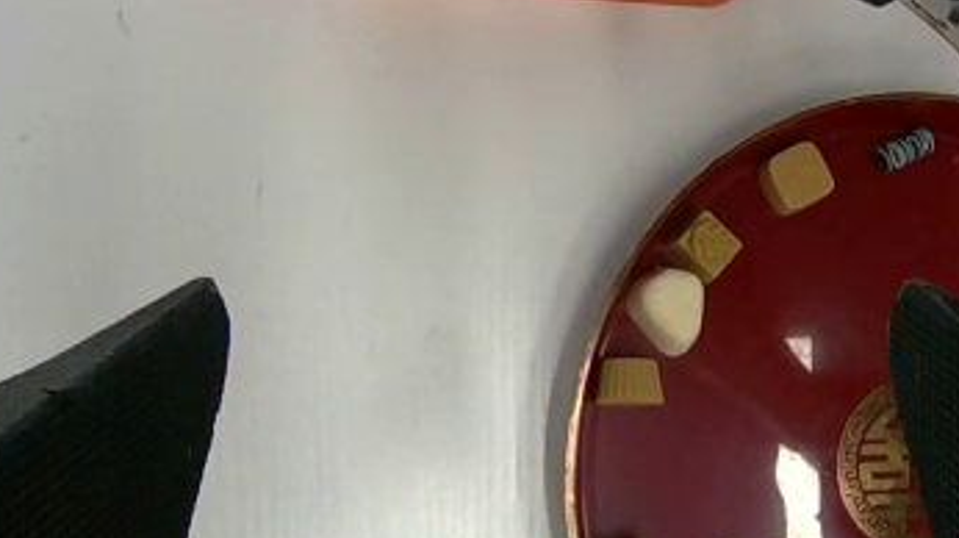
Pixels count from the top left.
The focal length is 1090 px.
Pulling the plate at pixel (766, 453) toward the side edge of the photo it's closest to: right or left?
right

If this image were projected onto a see-through screen, is the gold round emblem at pixel (877, 486) on the left or right for viewers on the projector's side?
right

